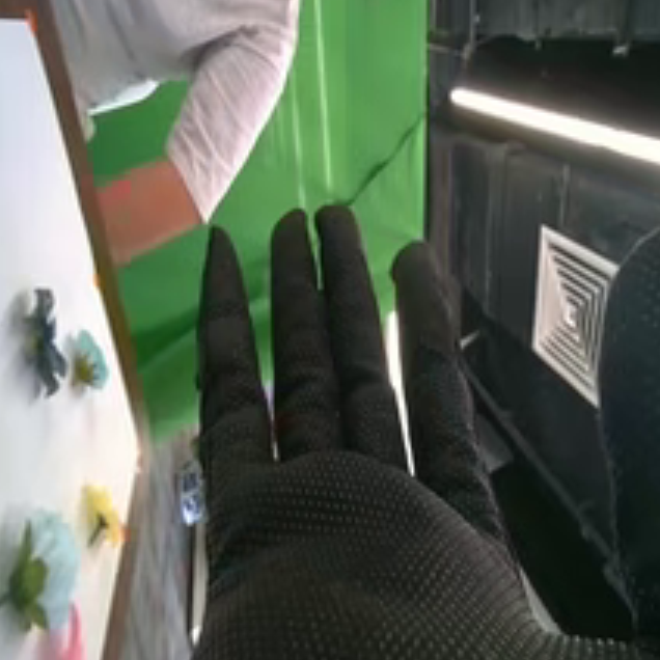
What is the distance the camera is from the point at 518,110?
1698 millimetres

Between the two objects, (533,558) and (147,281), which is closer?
(147,281)

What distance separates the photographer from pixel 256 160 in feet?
4.001

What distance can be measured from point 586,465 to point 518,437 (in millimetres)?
428

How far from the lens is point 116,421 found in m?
0.397

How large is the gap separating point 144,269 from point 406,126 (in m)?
0.970

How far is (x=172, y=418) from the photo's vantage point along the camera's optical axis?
1276 mm

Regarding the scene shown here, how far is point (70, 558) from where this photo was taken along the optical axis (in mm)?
230

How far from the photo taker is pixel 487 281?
2107 mm

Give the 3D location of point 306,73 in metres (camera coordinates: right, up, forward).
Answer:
(-0.080, 0.494, 1.193)

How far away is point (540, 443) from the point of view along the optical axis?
7.127 ft

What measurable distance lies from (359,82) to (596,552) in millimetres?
1981

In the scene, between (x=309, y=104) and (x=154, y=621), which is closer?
(x=309, y=104)

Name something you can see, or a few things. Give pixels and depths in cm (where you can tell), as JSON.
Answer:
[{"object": "dark blue flower", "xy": [42, 344], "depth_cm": 26.8}, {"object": "fuller light blue flower", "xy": [48, 568], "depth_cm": 21.5}, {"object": "yellow flower", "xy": [101, 515], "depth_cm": 32.5}, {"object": "small teal flower", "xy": [88, 359], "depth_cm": 32.8}, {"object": "partly visible pink flower", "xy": [63, 645]}]

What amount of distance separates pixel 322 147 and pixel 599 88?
126.0 centimetres

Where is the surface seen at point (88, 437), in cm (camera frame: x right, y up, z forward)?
(-23.1, -5.8, 33.7)

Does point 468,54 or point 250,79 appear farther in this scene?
point 468,54

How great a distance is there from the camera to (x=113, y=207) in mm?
603
